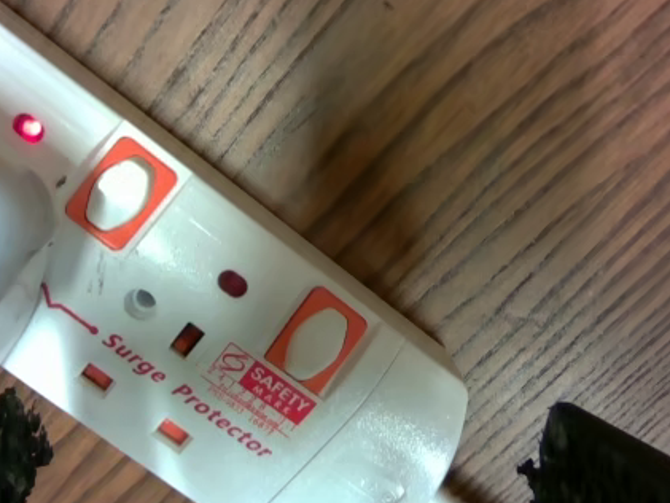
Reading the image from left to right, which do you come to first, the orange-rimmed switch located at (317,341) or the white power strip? The white power strip.
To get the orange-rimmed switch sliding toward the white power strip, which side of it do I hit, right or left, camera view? Right.
